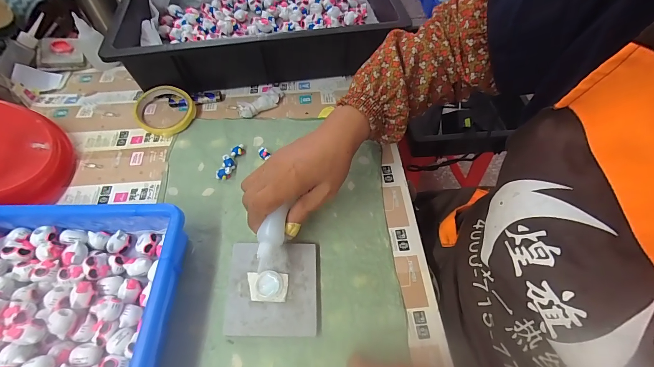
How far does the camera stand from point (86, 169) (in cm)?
41.9

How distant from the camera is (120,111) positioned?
47.1 cm

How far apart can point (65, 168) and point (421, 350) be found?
0.50 meters

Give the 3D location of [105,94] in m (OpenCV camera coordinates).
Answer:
(-0.364, -0.146, 0.501)

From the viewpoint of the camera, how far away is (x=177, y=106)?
1.563 feet

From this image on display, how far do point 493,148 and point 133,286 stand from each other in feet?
2.44

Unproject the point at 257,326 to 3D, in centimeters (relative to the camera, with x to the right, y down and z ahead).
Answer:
(-7.2, 14.9, 31.6)

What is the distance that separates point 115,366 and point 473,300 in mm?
350

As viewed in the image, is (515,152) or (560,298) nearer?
(560,298)

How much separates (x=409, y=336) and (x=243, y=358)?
17.3 centimetres

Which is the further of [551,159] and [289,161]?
[289,161]

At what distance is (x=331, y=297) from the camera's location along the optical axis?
0.34m

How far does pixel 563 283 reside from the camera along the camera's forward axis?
0.702ft

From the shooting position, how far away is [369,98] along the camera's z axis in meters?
0.34

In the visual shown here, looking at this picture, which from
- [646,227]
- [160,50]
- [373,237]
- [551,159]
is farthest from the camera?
[160,50]

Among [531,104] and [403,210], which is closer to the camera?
[531,104]

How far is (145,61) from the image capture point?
43.0 cm

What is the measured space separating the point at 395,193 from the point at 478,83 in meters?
0.16

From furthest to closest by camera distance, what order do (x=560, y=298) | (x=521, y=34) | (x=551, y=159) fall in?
(x=521, y=34)
(x=551, y=159)
(x=560, y=298)

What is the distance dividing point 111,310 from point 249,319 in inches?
5.17

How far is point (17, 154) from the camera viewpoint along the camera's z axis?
0.38m

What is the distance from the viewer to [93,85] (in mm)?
515

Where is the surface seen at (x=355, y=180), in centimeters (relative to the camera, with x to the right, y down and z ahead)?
(3.9, -0.4, 41.6)
